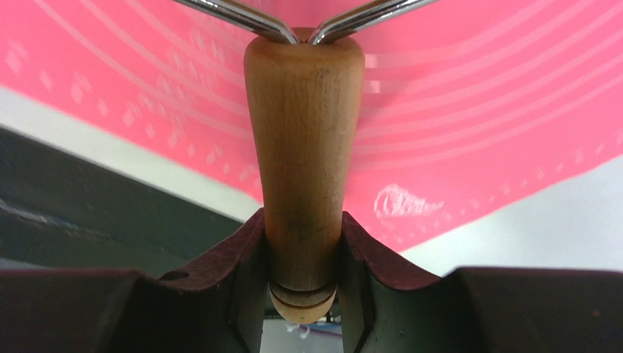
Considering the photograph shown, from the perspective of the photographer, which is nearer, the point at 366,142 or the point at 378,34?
the point at 378,34

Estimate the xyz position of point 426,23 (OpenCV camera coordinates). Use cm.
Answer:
(4.0, -5.2, 10.9)

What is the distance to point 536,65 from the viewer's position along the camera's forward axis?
0.12 metres

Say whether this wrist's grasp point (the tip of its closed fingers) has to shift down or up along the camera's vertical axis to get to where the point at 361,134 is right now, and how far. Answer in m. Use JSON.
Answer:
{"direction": "up", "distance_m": 0.038}

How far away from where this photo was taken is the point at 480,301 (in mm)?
33

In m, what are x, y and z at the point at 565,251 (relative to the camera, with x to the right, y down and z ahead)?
(0.223, 0.065, 0.274)

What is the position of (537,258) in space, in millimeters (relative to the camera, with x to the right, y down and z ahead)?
(204, 74, 282)

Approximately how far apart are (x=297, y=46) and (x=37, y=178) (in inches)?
6.27

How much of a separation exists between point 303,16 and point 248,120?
5.0 centimetres

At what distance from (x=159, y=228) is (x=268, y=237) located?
0.12 meters

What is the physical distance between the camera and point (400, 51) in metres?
0.12

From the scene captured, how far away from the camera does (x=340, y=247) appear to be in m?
0.12

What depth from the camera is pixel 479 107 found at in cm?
14.0

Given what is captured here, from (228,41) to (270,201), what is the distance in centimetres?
5.7

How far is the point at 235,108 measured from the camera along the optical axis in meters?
0.13

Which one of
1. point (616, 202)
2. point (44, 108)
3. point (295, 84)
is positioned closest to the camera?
point (295, 84)

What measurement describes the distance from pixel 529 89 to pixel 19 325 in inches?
6.59

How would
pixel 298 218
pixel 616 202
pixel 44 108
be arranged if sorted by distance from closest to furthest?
1. pixel 298 218
2. pixel 44 108
3. pixel 616 202

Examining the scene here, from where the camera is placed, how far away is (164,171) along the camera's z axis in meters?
0.16

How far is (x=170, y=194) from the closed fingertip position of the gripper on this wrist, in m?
0.08

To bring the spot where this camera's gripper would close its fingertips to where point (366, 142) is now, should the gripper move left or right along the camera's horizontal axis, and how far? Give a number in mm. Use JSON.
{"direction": "right", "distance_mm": 30}

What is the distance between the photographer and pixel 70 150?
0.472 feet

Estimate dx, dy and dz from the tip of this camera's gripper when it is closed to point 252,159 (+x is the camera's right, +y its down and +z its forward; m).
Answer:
(-0.025, -0.026, 0.007)

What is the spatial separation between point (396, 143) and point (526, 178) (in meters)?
0.09

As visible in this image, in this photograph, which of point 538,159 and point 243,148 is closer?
point 243,148

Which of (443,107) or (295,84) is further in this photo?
(443,107)

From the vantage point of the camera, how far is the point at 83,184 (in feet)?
0.53
